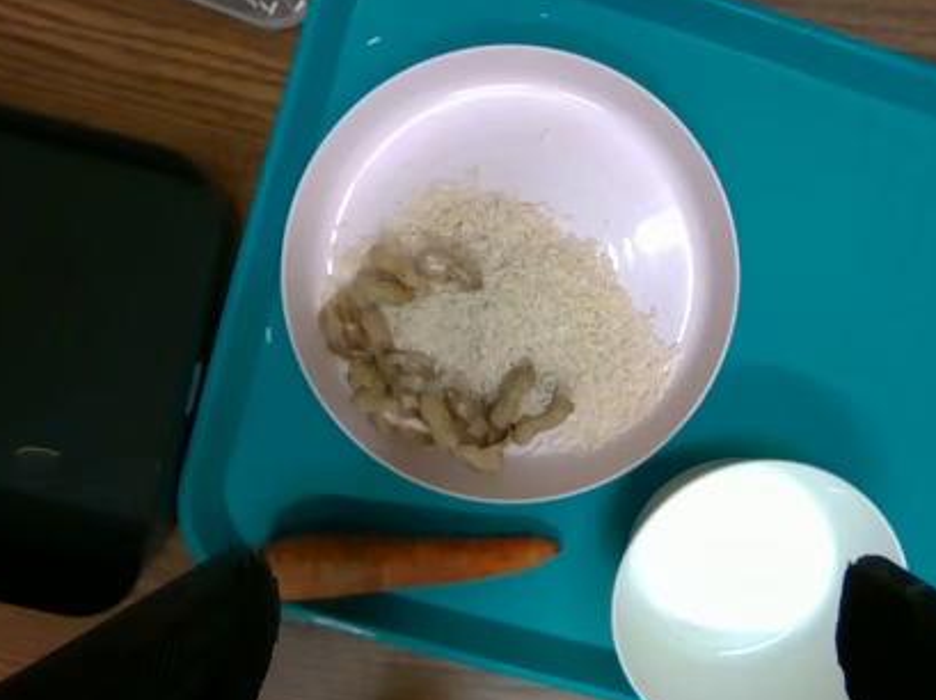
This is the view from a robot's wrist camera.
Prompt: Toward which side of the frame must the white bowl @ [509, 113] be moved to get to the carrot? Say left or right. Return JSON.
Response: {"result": "left"}

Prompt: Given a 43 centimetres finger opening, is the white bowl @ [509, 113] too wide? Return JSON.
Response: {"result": false}

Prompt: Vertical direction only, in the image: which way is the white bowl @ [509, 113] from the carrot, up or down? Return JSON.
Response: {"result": "up"}

